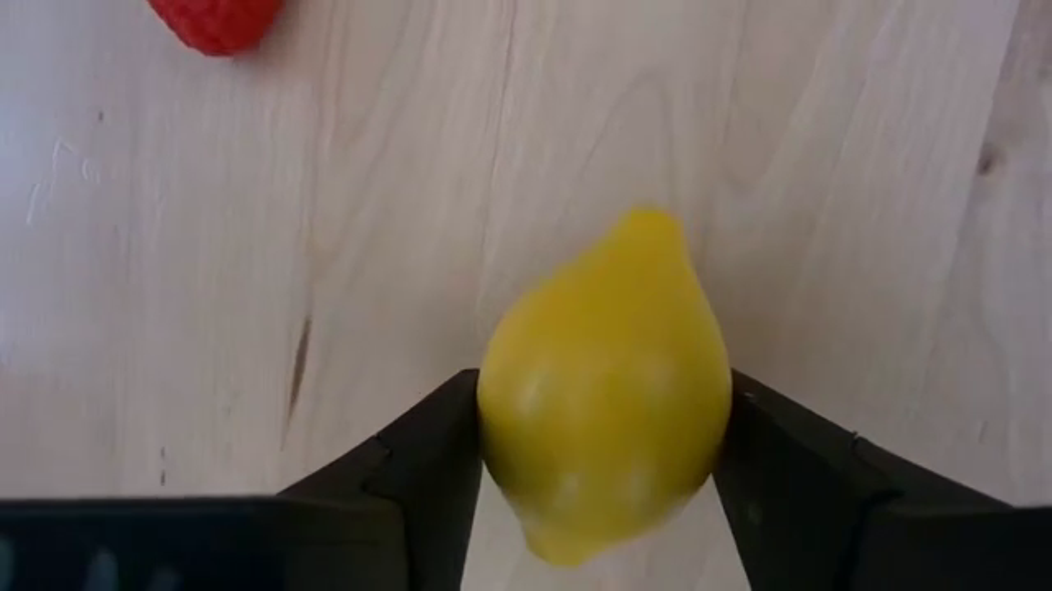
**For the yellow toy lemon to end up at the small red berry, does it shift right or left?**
left

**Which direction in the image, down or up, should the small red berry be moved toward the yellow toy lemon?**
down

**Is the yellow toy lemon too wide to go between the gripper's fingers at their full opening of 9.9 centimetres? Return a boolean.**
false

